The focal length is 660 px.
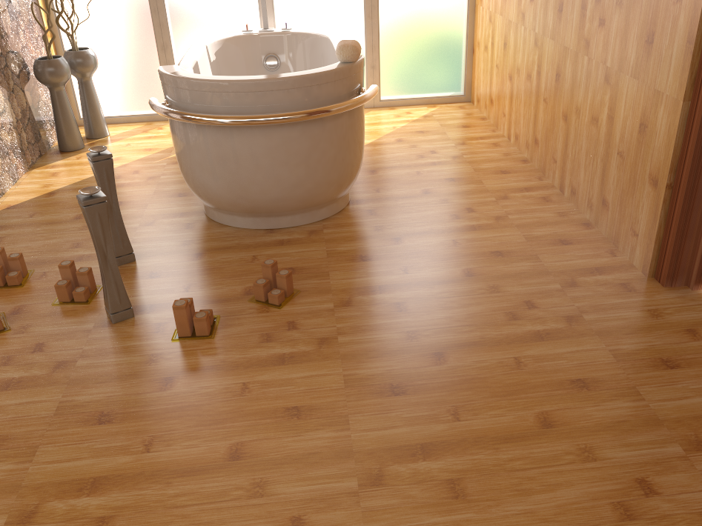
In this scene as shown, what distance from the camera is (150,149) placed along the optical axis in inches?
157

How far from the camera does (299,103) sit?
254cm

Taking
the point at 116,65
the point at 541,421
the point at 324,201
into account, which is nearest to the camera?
the point at 541,421

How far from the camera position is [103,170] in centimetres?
250

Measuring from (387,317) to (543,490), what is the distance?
85cm

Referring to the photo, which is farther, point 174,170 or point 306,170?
point 174,170

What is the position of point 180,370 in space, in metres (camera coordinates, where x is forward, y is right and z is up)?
(2.05, -0.53, -0.33)

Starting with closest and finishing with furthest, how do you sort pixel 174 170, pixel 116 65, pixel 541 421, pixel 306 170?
1. pixel 541 421
2. pixel 306 170
3. pixel 174 170
4. pixel 116 65

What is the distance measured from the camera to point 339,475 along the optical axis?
1637mm

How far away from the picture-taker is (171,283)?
2.53 meters

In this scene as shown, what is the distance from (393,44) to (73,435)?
3.50 metres

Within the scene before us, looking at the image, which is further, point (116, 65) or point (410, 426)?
point (116, 65)

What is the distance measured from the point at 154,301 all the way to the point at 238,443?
33.6 inches

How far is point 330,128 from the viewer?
2.66 meters

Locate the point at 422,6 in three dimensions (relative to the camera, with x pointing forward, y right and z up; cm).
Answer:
(440, 48, 172)

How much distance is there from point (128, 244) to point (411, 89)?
2.65m

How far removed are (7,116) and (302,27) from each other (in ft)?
6.26

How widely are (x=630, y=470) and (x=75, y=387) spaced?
1.57 metres

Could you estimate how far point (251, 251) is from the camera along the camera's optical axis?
108 inches

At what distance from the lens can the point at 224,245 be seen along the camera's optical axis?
280 centimetres

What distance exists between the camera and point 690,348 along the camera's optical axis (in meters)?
2.03

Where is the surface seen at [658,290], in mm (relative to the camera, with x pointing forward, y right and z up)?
(2339, 1103, -100)

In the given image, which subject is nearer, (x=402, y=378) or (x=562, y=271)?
(x=402, y=378)
